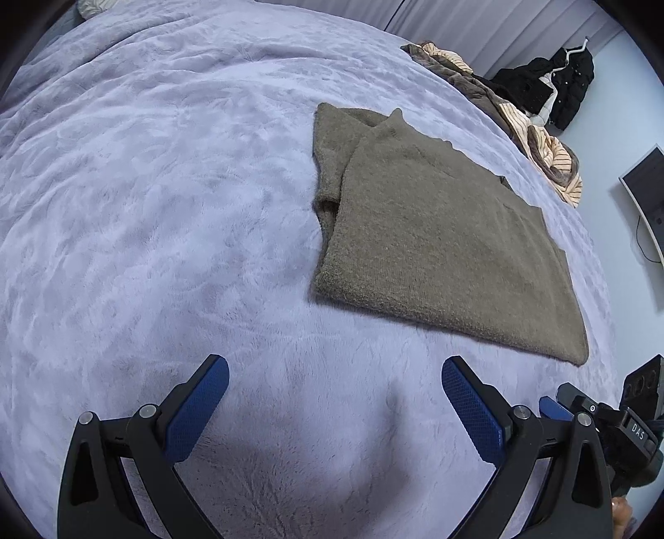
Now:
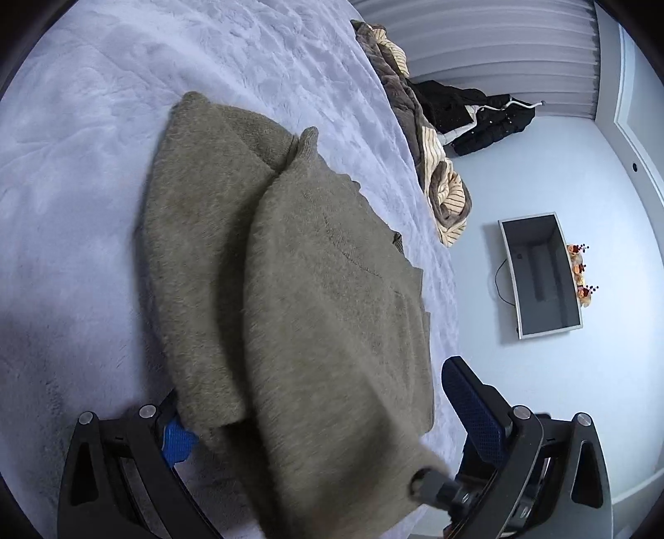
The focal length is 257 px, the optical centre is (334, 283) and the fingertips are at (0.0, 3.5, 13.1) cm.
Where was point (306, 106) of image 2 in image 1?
[391, 105]
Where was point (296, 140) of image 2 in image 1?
[390, 118]
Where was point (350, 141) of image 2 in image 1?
[433, 120]
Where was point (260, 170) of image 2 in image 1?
[370, 129]
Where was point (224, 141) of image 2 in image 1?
[346, 119]
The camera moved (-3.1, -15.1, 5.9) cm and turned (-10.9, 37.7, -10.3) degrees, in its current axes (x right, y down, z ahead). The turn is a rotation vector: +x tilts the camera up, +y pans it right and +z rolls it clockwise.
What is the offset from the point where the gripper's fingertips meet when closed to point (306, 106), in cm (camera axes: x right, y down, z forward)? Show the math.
Match in image 1: (391, 105)
Lens distortion: too large to triangulate
Depth ≈ 20.3 cm
Right of the camera ≈ -2.7 cm
Down from the camera ≈ -17.1 cm
From the fingertips = (right, down, depth) − fingertips = (-2.7, -17.1, 20.3) − (0.0, 3.5, 13.1) = (-2.7, -20.6, 7.2) cm
If I closed now, would that point be between the fingertips? no
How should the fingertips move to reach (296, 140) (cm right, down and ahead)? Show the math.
Match in image 1: (390, 118)
Lens distortion: too large to triangulate
Depth ≈ 17.1 cm
Right of the camera ≈ -2.8 cm
Down from the camera ≈ -10.8 cm
From the fingertips = (right, down, depth) − fingertips = (-2.8, -10.8, 17.1) − (0.0, 3.5, 13.1) = (-2.8, -14.3, 4.0) cm
If I closed now, would that point be between the fingertips? no
